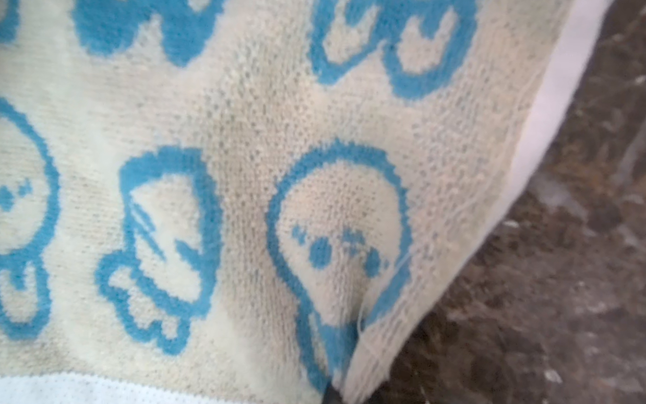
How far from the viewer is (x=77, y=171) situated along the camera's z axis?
9.6cm

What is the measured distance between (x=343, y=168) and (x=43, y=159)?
0.078 m

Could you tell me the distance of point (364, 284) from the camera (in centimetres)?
8.8

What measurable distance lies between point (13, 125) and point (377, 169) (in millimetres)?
93

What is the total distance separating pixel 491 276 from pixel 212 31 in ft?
0.289

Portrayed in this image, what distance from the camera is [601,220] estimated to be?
0.263 ft

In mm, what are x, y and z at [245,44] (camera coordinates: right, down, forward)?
(-17, -34, 82)

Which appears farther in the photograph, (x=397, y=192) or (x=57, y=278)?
(x=57, y=278)

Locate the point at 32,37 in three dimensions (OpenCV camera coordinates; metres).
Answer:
(-0.070, -0.037, 0.091)

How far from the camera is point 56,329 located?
0.357 ft

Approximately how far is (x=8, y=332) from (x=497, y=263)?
0.461ft

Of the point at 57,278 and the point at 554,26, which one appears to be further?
the point at 57,278

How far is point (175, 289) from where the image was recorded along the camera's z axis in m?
0.099

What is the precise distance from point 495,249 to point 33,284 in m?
0.127

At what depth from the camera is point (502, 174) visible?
0.262 ft

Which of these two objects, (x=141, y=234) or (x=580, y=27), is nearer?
(x=580, y=27)

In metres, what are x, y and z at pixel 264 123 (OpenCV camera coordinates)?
(-0.013, -0.018, 0.085)

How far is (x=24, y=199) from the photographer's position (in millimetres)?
100

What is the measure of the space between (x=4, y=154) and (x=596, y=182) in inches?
5.87

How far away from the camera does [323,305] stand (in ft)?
0.300

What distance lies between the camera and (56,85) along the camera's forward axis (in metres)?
0.092
